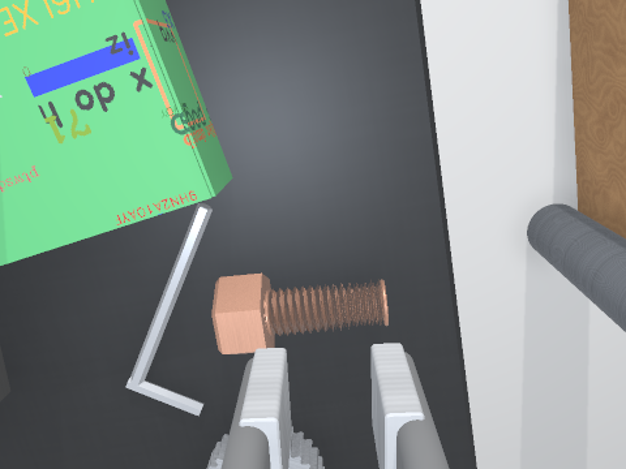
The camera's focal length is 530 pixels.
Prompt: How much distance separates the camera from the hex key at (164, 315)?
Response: 189 mm.

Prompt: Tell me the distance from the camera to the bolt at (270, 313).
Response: 173 mm.

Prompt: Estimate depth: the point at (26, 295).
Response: 194 mm.

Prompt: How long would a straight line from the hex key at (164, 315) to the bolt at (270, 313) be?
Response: 42 mm.

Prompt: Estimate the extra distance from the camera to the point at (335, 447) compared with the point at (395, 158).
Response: 35 mm.

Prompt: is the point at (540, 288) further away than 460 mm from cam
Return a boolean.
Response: True

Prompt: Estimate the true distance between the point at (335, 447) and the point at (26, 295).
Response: 129 mm.

